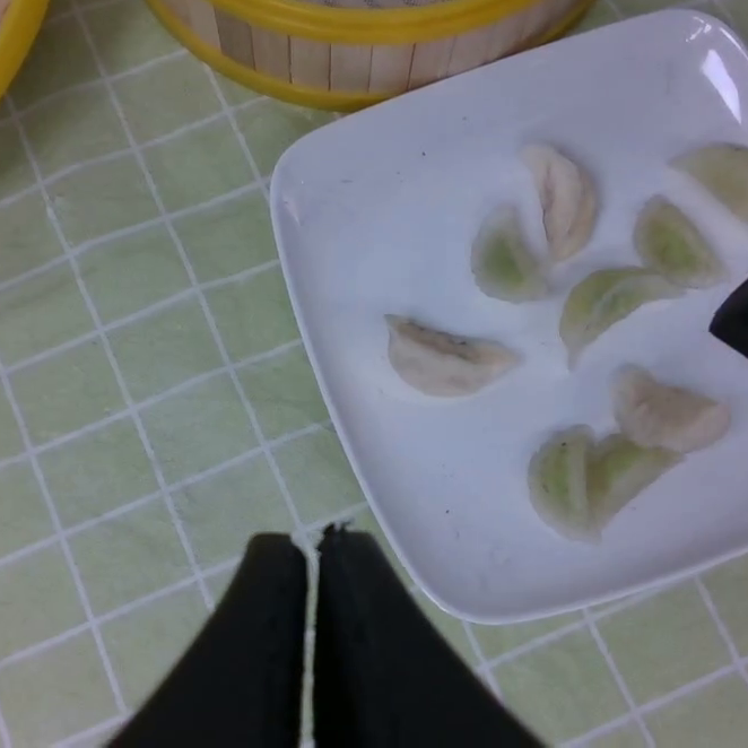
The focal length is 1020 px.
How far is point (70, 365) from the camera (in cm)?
45.6
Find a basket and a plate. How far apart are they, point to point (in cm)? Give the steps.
Basket: at (331, 57), depth ≈ 44.6 cm
Plate: at (648, 88), depth ≈ 47.5 cm
Gap across the image ≈ 14.8 cm
Depth gap = 47.5 - 44.6 = 2.9 cm
Total distance = √(gap across the image² + depth gap²) = √(14.8² + 2.9²) = 15.1 cm
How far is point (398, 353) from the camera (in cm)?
42.1
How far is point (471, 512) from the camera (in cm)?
42.6
